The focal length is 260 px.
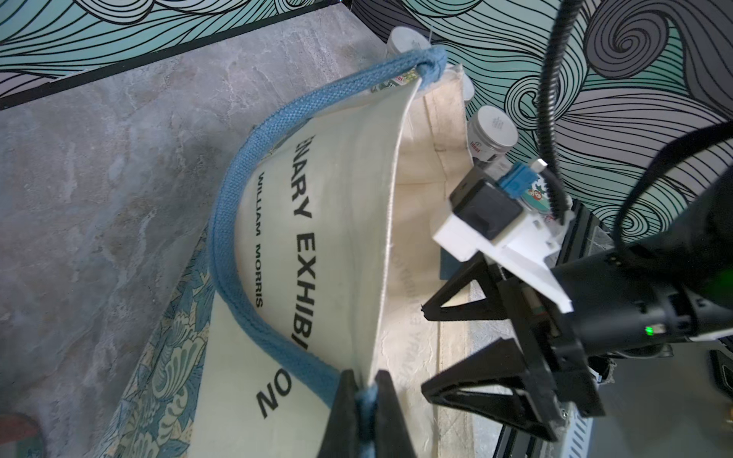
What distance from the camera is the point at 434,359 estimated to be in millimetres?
260

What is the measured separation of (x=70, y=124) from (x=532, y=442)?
70.2 cm

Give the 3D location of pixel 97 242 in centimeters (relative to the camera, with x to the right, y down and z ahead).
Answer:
(-28.7, 0.9, 27.9)

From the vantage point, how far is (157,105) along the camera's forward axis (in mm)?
359

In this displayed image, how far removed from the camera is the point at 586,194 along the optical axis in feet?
1.919

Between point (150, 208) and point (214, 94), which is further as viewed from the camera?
point (214, 94)

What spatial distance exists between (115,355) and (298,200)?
0.266m

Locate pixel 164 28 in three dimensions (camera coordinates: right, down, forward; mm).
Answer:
(-310, -303, 404)

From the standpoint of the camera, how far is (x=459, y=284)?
23.0 cm

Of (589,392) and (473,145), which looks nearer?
(589,392)

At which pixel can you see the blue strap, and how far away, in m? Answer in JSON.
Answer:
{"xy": [231, 197], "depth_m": 0.174}

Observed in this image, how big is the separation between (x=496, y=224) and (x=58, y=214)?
42.6cm

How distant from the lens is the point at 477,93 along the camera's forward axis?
1.984 feet

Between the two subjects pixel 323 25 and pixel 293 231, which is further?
pixel 323 25

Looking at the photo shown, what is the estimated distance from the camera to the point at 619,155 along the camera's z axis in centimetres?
51.3

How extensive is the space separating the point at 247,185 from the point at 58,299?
25.0cm

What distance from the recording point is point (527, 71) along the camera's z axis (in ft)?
1.728

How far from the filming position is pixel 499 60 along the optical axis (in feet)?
1.782
